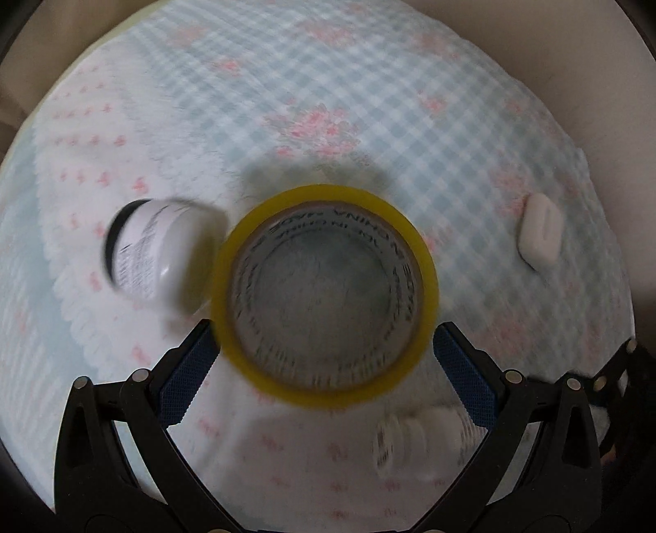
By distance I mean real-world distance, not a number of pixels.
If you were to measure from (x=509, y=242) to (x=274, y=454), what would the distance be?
0.676 feet

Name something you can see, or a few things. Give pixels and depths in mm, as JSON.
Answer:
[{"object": "black lid", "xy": [120, 239], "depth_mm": 85}, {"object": "yellow tape roll", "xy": [326, 293], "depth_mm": 130}]

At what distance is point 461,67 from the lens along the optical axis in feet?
0.57

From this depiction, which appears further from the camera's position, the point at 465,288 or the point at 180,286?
the point at 465,288

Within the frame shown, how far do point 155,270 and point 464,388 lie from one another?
132mm

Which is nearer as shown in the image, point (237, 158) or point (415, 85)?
point (237, 158)

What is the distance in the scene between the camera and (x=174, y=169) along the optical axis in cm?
13.3

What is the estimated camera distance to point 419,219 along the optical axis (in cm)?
14.0

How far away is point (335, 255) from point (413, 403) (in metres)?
0.10

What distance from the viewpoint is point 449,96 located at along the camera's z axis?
0.531 ft

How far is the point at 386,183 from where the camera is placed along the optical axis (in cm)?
14.2

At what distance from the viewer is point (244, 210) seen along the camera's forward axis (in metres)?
0.13

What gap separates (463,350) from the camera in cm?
8.1

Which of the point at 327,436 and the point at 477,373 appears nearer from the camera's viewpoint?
the point at 477,373

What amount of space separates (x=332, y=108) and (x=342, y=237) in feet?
0.29

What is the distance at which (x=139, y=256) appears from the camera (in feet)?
0.28

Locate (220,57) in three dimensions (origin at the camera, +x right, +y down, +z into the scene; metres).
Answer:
(-0.090, -0.167, 0.152)

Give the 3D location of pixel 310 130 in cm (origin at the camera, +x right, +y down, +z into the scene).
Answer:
(-0.9, -7.6, 14.4)
